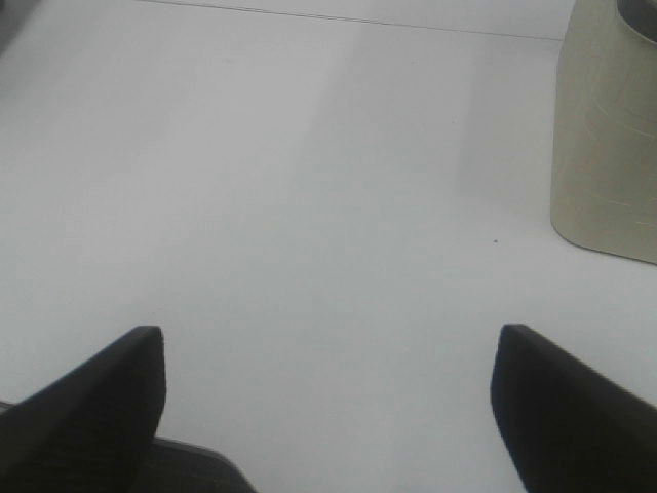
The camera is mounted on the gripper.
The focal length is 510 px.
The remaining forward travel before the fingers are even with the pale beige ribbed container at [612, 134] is 25.4 centimetres.
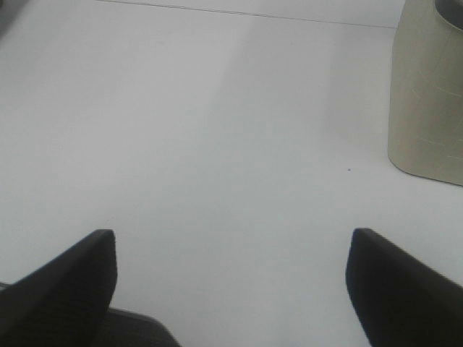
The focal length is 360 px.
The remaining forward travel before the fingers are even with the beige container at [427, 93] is 25.9 centimetres.
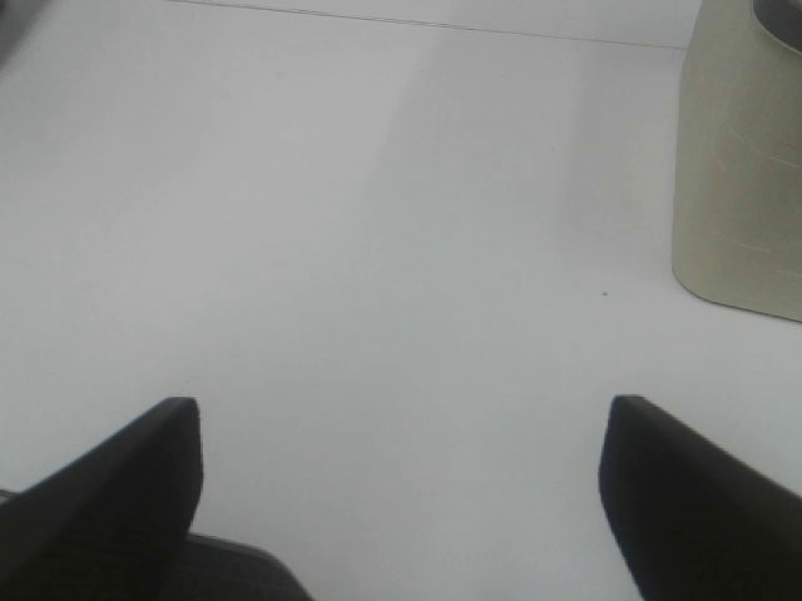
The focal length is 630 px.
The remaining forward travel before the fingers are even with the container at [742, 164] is 25.7 centimetres.
